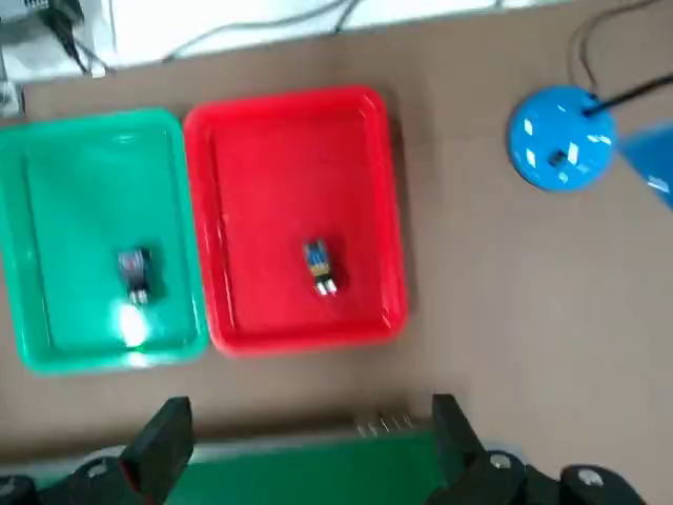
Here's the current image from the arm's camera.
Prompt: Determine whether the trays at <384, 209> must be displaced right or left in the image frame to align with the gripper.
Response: left

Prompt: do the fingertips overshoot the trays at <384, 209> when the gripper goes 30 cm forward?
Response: no

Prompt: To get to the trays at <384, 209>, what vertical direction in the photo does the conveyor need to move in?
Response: up

